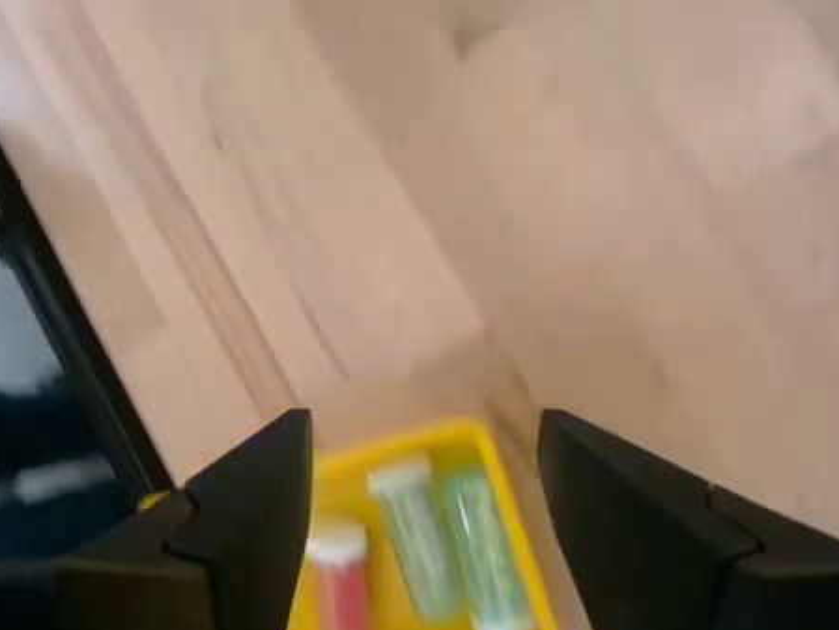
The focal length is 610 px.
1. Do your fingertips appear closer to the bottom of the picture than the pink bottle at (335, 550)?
no
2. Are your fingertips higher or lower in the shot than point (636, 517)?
higher
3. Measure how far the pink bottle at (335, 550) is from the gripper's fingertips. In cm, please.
roughly 17.8 centimeters
